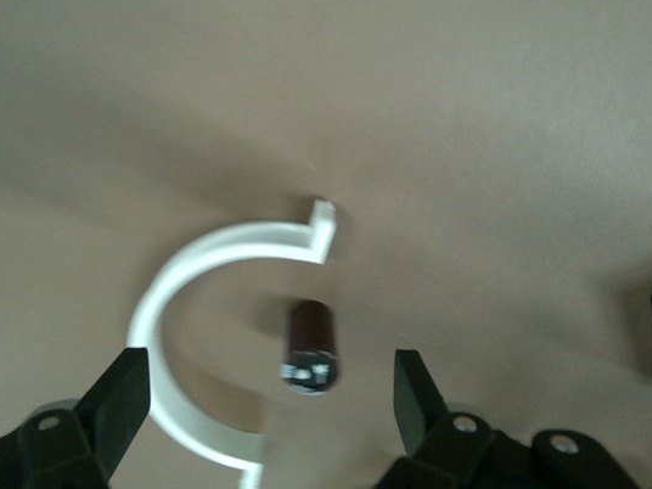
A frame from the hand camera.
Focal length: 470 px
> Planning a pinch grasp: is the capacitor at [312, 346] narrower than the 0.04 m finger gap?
yep
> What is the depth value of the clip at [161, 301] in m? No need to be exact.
about 0.25 m
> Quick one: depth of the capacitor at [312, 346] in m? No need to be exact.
about 0.25 m
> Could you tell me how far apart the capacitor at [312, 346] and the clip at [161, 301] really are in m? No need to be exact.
about 0.08 m
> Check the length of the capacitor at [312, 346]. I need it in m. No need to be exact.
about 0.05 m
